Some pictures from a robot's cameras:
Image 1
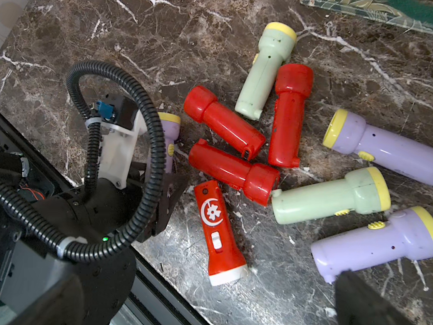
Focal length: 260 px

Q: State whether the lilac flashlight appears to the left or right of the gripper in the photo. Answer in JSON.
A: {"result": "right"}
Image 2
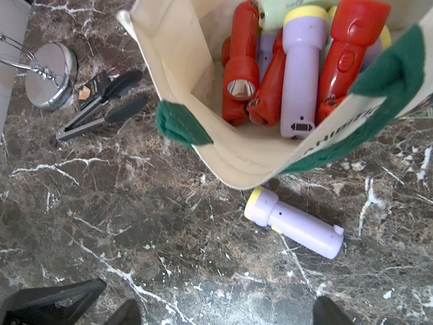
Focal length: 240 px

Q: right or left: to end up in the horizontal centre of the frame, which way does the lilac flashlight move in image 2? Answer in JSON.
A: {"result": "left"}
